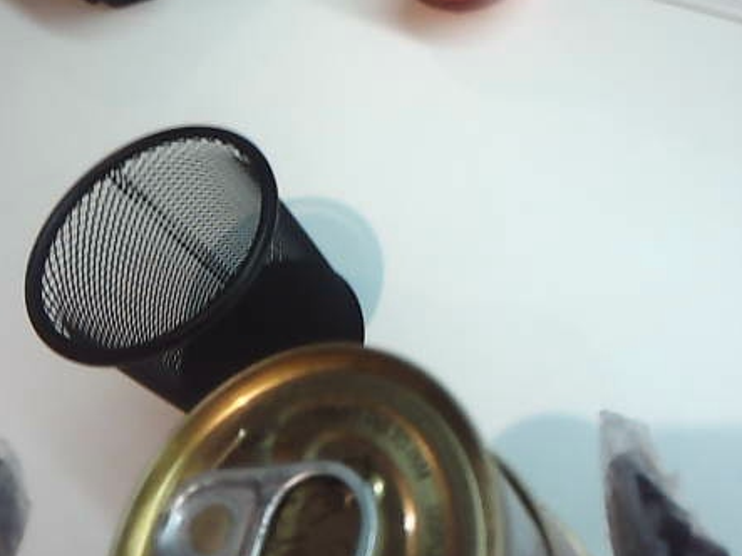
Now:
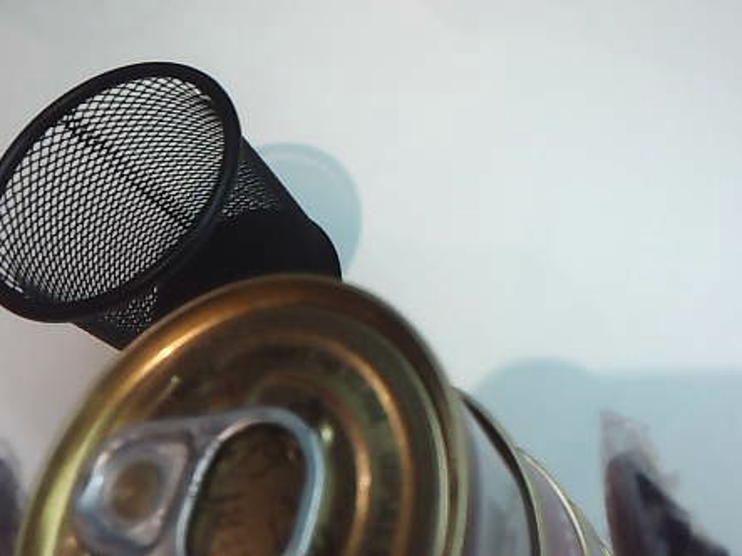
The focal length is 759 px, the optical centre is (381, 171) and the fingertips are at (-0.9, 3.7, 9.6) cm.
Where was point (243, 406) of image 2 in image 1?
[303, 459]
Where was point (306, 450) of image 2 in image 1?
[361, 501]
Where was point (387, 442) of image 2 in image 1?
[431, 497]
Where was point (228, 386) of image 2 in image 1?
[289, 440]
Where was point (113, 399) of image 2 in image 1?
[186, 448]
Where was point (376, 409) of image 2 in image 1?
[420, 466]
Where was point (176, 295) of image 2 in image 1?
[217, 345]
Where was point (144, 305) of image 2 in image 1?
[185, 353]
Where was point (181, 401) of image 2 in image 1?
[247, 452]
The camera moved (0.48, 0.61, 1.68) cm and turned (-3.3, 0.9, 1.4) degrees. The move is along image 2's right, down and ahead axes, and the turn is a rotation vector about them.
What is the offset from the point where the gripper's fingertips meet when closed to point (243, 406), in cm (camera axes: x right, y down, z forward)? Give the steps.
Same point in image 1: (303, 459)
Lens distortion: small
Without the rotation = (303, 459) rotated by (3.3, -0.9, -1.4) degrees = (299, 412)
Shift in x = 299 − 243 = 56 px
Pixels from centre = 299 − 381 = -82 px
Depth = (focal length × move right − pixels from centre × move ahead) ÷ shift = (759 × 0.48 − (-82) × 1.68) ÷ 56 = (364.32 − (-137.76)) ÷ 56 = 502.08 ÷ 56 = 9.0 cm
Right of the camera = (x − centre x) × depth ÷ focal length = (243 − 381) × 9.0 ÷ 759 = -1.6 cm
Down from the camera = (y − centre y) × depth ÷ focal length = (406 − 171) × 9.0 ÷ 759 = 2.8 cm
Offset = (right, down, depth) − fingertips = (-1.6, 2.8, 9.0) − (-0.9, 3.7, 9.6) = (-0.7, -0.9, -0.6) cm
Between the fingers? maybe
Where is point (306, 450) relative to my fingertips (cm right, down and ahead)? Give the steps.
Same point in image 1: (361, 501)
Lens distortion: small
Without the rotation = (361, 501) rotated by (3.3, -0.9, -1.4) degrees = (357, 451)
Shift in x = 357 − 306 = 51 px
Pixels from centre = 357 − 381 = -24 px
Depth = (focal length × move right − pixels from centre × move ahead) ÷ shift = (759 × 0.48 − (-24) × 1.68) ÷ 51 = (364.32 − (-40.32)) ÷ 51 = 404.64 ÷ 51 = 7.9 cm
Right of the camera = (x − centre x) × depth ÷ focal length = (306 − 381) × 7.9 ÷ 759 = -0.8 cm
Down from the camera = (y − centre y) × depth ÷ focal length = (450 − 171) × 7.9 ÷ 759 = 2.9 cm
Offset = (right, down, depth) − fingertips = (-0.8, 2.9, 7.9) − (-0.9, 3.7, 9.6) = (0.1, -0.8, -1.7) cm
Between the fingers? maybe
